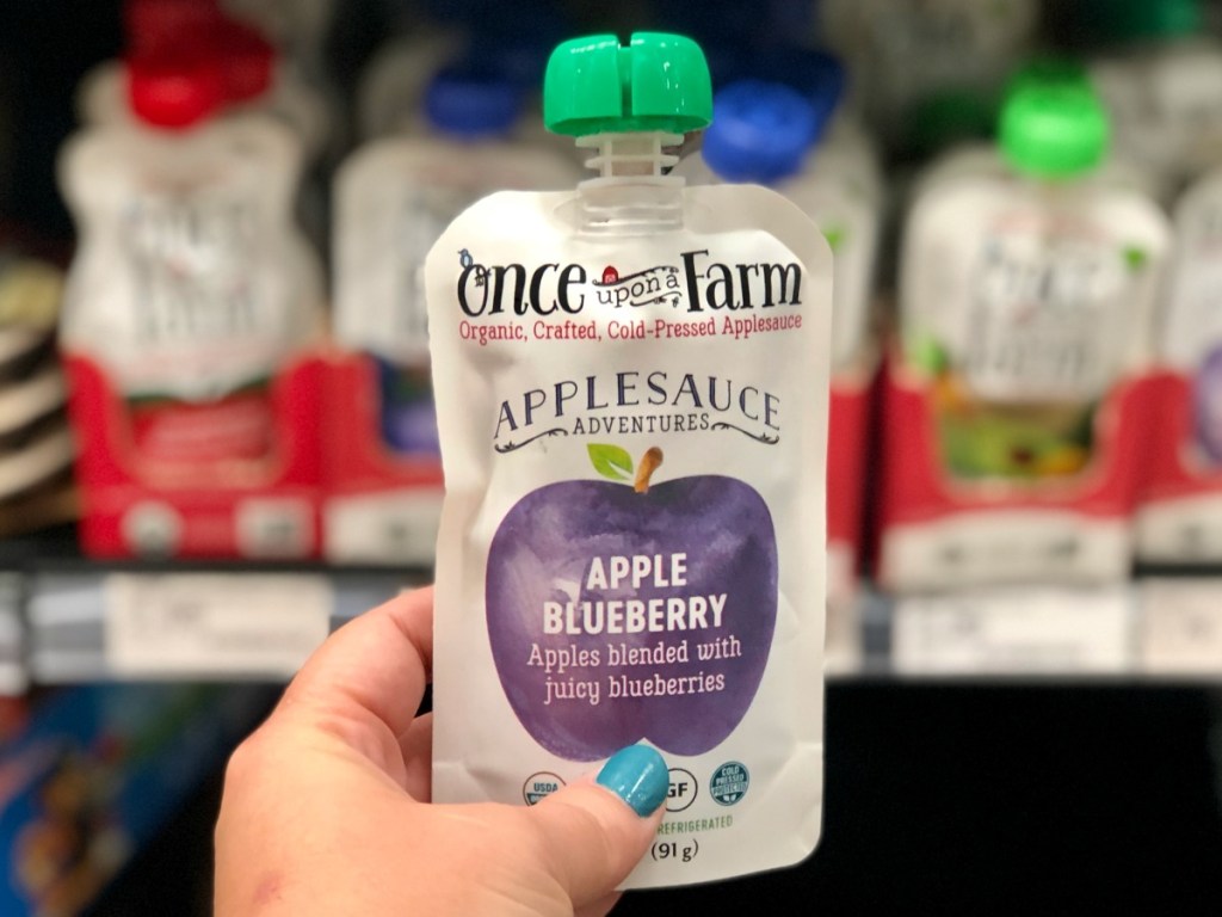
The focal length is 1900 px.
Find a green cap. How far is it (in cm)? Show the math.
Pixel: (627, 86)
Edge pixels: (543, 90), (711, 82)
Span in pixels = √((711 − 543)² + (90 − 82)²) = 168 px
Physical span ≈ 3.2 cm
Distance = focal length × physical span ÷ span in pixels = 1900 × 3.2 ÷ 168 = 36.2 cm
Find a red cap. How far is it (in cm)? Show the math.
Pixel: (173, 90)
Edge pixels: (128, 87), (222, 90)
Span in pixels = √((222 − 128)² + (90 − 87)²) = 94 px
Physical span ≈ 2.6 cm
Distance = focal length × physical span ÷ span in pixels = 1900 × 2.6 ÷ 94 = 52.6 cm
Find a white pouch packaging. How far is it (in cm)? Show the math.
Pixel: (633, 479)
Edge pixels: (615, 39), (652, 882)
Span in pixels = √((652 − 615)² + (882 − 39)²) = 844 px
Physical span ≈ 17.1 cm
Distance = focal length × physical span ÷ span in pixels = 1900 × 17.1 ÷ 844 = 38.5 cm
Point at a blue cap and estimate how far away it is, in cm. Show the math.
Pixel: (759, 131)
Edge pixels: (704, 154), (814, 109)
Span in pixels = √((814 − 704)² + (154 − 109)²) = 119 px
Physical span ≈ 3.0 cm
Distance = focal length × physical span ÷ span in pixels = 1900 × 3.0 ÷ 119 = 47.9 cm
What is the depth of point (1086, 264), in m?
0.494
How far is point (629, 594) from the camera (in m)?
0.382
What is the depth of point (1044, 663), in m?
0.507
